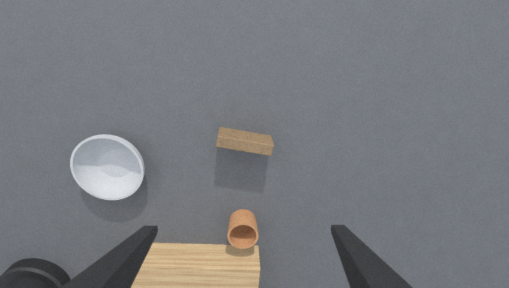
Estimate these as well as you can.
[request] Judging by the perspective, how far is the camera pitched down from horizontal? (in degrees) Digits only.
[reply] 69
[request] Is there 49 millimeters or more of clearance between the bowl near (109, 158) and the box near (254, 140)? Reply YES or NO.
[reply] YES
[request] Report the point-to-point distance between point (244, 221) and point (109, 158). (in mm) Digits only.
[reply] 181
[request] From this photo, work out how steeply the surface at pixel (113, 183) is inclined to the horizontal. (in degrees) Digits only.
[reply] 35
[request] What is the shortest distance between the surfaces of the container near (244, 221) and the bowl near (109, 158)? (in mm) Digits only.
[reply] 119
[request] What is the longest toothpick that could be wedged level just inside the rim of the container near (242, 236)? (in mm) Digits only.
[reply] 34
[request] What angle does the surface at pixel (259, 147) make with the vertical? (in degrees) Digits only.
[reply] 89
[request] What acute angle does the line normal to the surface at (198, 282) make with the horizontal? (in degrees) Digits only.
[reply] 90
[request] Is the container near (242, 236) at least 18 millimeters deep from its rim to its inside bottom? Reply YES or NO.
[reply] YES
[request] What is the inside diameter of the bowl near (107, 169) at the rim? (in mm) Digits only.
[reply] 76
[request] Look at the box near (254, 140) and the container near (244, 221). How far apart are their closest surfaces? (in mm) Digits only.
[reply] 93
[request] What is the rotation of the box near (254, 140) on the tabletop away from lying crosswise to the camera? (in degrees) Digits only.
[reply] 11
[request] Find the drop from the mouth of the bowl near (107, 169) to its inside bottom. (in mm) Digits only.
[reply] 22
